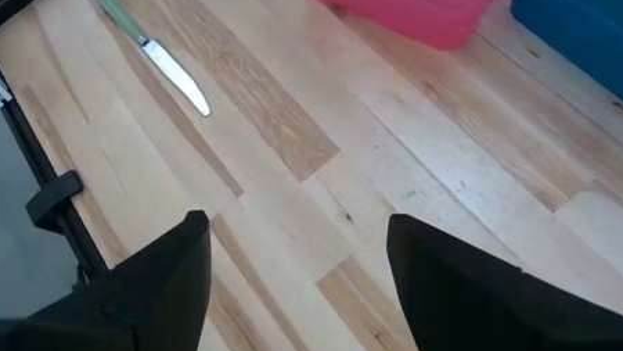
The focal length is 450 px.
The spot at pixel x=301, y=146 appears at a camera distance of 0.412 m.
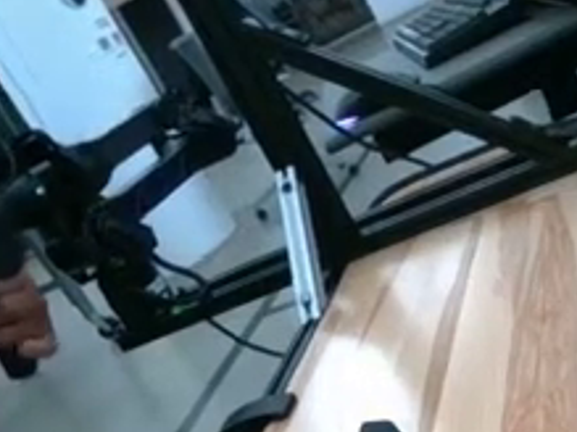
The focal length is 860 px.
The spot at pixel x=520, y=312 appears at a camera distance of 0.553 m.
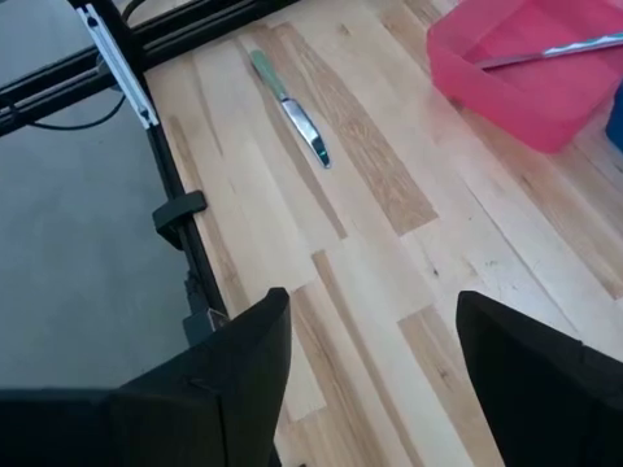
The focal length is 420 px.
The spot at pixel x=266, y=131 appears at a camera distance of 0.525 m.
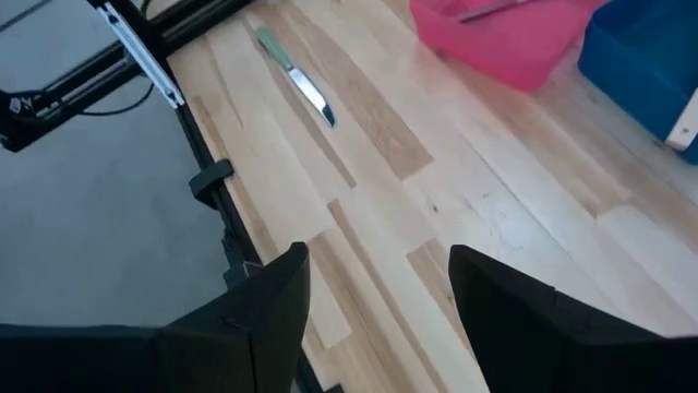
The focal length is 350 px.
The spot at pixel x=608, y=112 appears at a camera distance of 0.384 m.
